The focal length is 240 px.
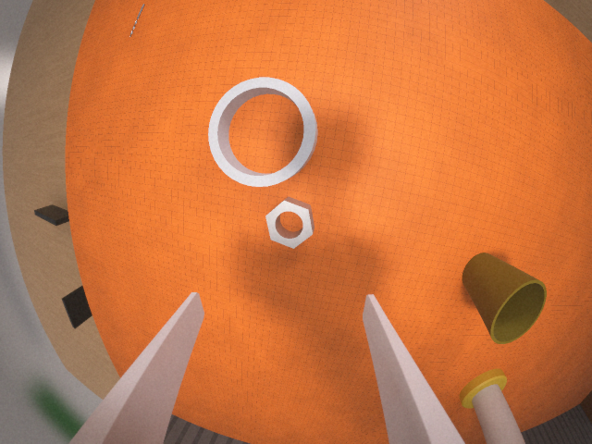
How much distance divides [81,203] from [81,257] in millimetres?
110

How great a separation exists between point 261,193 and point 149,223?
0.15 metres

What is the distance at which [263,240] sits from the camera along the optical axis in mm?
240

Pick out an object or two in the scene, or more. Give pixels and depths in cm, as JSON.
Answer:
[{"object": "cup", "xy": [496, 289], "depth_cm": 14.8}, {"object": "nut", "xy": [281, 231], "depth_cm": 22.2}]

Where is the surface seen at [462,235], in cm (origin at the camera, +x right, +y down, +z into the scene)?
(17.0, 1.4, 20.6)

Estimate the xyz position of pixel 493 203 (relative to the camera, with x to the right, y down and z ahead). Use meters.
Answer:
(0.205, -0.019, 0.191)

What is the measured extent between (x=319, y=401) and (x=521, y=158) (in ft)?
1.40

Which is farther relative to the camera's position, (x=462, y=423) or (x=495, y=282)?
(x=462, y=423)

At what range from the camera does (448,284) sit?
0.728 feet

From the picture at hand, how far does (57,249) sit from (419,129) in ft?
9.09

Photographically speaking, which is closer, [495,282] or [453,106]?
[495,282]

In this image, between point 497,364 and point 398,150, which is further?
point 497,364

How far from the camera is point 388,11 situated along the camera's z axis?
158 millimetres

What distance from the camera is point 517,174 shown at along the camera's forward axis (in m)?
0.18

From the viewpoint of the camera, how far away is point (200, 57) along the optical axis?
0.648 ft

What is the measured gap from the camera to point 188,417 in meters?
0.41

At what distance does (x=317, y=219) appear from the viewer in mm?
226

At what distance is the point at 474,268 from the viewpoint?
0.635 ft
